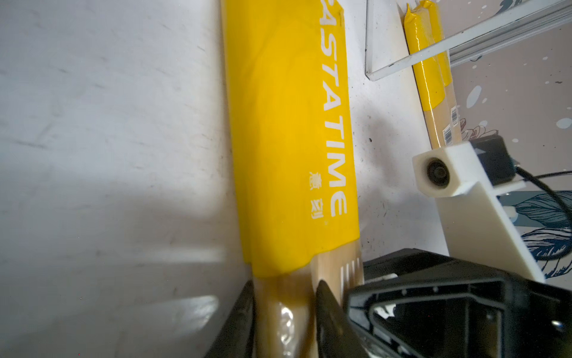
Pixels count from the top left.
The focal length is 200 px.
What's the distance to the yellow packet at 287,139 from the camera position? I need it in m. Just the number.
0.089
What's the distance to point 351,267 from the camera position? I need it in m. Just the number.
0.115
What's the distance to point 516,252 from the camera position? I need it in m. Just the number.
0.113
What's the distance to point 107,278 from the camera position? I need it in m. Just the number.
0.064
